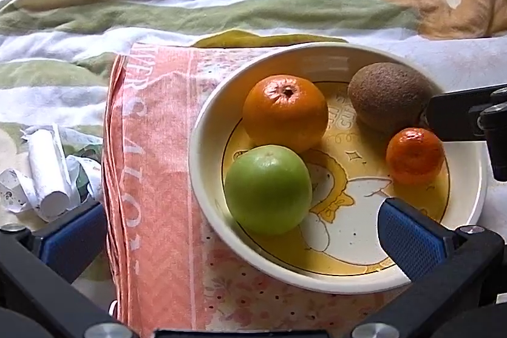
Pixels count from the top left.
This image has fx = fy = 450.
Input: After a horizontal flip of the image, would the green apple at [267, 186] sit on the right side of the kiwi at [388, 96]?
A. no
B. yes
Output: B.
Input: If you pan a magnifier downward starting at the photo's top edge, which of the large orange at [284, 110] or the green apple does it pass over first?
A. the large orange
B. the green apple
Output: A.
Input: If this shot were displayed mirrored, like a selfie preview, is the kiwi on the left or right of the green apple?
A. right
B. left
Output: B.
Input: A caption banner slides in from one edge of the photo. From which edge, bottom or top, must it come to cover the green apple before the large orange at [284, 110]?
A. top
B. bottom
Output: B.
